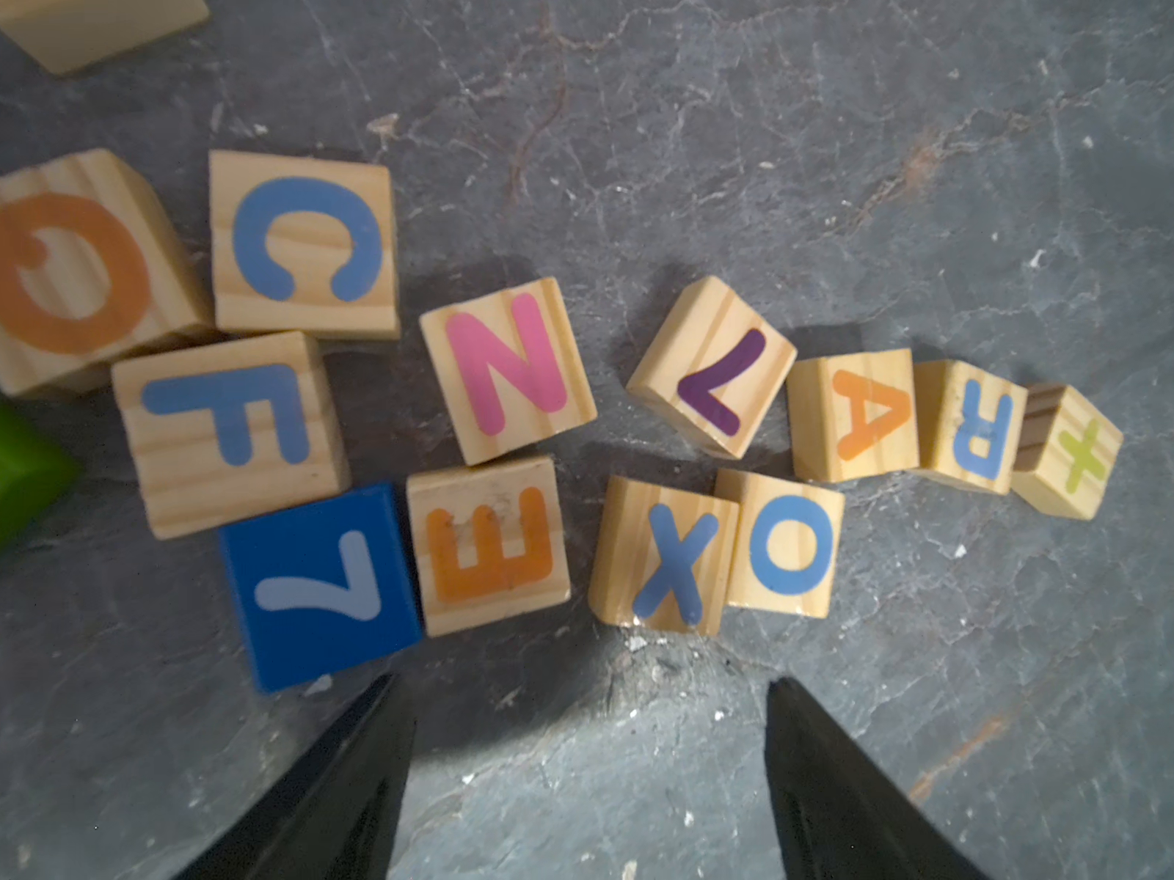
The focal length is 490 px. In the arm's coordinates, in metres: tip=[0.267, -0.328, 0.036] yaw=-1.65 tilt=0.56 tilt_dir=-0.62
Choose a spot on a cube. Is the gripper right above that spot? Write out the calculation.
Cube: at (301, 215)
Going straight down, the gripper lands at: (552, 653)
Offset right in the picture ≈ -0.051 m
Offset up in the picture ≈ 0.087 m
Picture right, in the arm's axes = (cos(yaw), sin(yaw)) = (cos(-1.65), sin(-1.65)) = (-0.079, -0.997)
Picture up, in the arm's axes = (-sin(yaw), cos(yaw)) = (0.997, -0.079)
Move = offset right × picture right + offset up × picture up = -0.051 × (-0.079, -0.997) + 0.087 × (0.997, -0.079) = (0.091, 0.044) m
Target = tip + move = (0.267, -0.328) + (0.091, 0.044) = (0.358, -0.284) m
Distance to move = √(0.091² + 0.044²) = 0.101 m
Lined up (within 0.02 m)? 0.101 ≥ 0.02, so no
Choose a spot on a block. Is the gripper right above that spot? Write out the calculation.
Block: at (227, 408)
Going straight down, the gripper lands at: (552, 653)
Offset right in the picture ≈ -0.062 m
Offset up in the picture ≈ 0.054 m
Picture right, in the arm's axes = (cos(yaw), sin(yaw)) = (cos(-1.65), sin(-1.65)) = (-0.079, -0.997)
Picture up, in the arm's axes = (-sin(yaw), cos(yaw)) = (0.997, -0.079)
Move = offset right × picture right + offset up × picture up = -0.062 × (-0.079, -0.997) + 0.054 × (0.997, -0.079) = (0.059, 0.058) m
Target = tip + move = (0.267, -0.328) + (0.059, 0.058) = (0.326, -0.270) m
Distance to move = √(0.059² + 0.058²) = 0.083 m
Lined up (within 0.02 m)? 0.083 ≥ 0.02, so no
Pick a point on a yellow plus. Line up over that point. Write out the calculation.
Yellow plus: at (1078, 447)
Going straight down, the gripper lands at: (552, 653)
Offset right in the picture ≈ 0.160 m
Offset up in the picture ≈ 0.044 m
Picture right, in the arm's axes = (cos(yaw), sin(yaw)) = (cos(-1.65), sin(-1.65)) = (-0.079, -0.997)
Picture up, in the arm's axes = (-sin(yaw), cos(yaw)) = (0.997, -0.079)
Move = offset right × picture right + offset up × picture up = 0.160 × (-0.079, -0.997) + 0.044 × (0.997, -0.079) = (0.031, -0.163) m
Target = tip + move = (0.267, -0.328) + (0.031, -0.163) = (0.298, -0.491) m
Distance to move = √(0.031² + (-0.163)²) = 0.166 m
Already lined up (within 0.02 m)? 0.166 ≥ 0.02, so no
